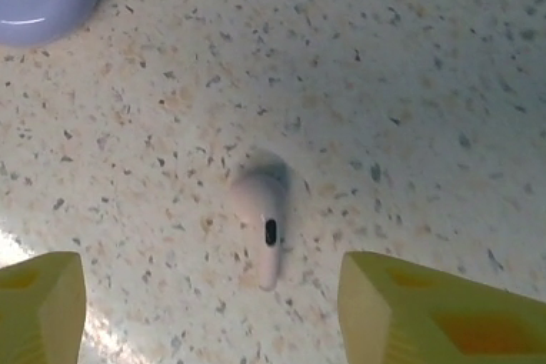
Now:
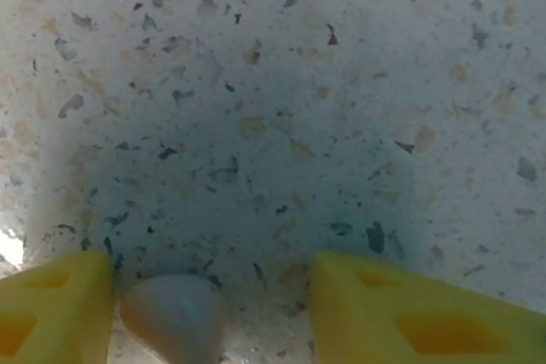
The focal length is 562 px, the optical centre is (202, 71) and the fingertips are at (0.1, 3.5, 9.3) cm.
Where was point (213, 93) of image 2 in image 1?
[291, 81]
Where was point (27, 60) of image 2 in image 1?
[193, 54]
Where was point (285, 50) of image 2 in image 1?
[331, 61]
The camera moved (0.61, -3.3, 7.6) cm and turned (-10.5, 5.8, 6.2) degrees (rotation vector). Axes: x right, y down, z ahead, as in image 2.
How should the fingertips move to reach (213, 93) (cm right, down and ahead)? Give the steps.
Match in image 1: (291, 81)
Lens distortion: small
Corrected for the turn = (291, 81) rotated by (10.5, -5.8, -6.2) degrees = (229, -29)
Disparity in y = -29 - 93 = -122 px
Pixels from centre = -29 - 71 = -100 px
Depth = (focal length * move down - pixels from centre * move ahead) / disparity = (562 * (-3.3) - (-100) * 7.6) / (-122) = (-1854.6 - (-760)) / (-122) = -1094.6 / (-122) = 9.0 cm
Right of the camera = (x - centre x) * depth / focal length = (213 - 202) * 9.0 / 562 = 0.2 cm
Down from the camera = (y - centre y) * depth / focal length = (93 - 71) * 9.0 / 562 = 0.4 cm
Offset = (right, down, depth) - fingertips = (0.2, 0.4, 9.0) - (0.1, 3.5, 9.3) = (0.1, -3.1, -0.3) cm
Between the fingers? no
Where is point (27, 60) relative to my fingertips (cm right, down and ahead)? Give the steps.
Match in image 1: (193, 54)
Lens distortion: small
Corrected for the turn = (193, 54) rotated by (10.5, -5.8, -6.2) degrees = (127, -47)
Disparity in y = -47 - 60 = -107 px
Pixels from centre = -47 - 71 = -118 px
Depth = (focal length * move down - pixels from centre * move ahead) / disparity = (562 * (-3.3) - (-118) * 7.6) / (-107) = (-1854.6 - (-896.8)) / (-107) = -957.8 / (-107) = 9.0 cm
Right of the camera = (x - centre x) * depth / focal length = (27 - 202) * 9.0 / 562 = -2.8 cm
Down from the camera = (y - centre y) * depth / focal length = (60 - 71) * 9.0 / 562 = -0.2 cm
Offset = (right, down, depth) - fingertips = (-2.8, -0.2, 9.0) - (0.1, 3.5, 9.3) = (-2.9, -3.7, -0.3) cm
Between the fingers? no
